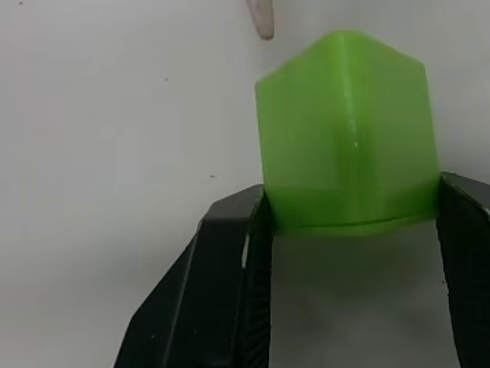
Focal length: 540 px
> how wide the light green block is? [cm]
3.0
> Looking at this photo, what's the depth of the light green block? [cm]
7.8
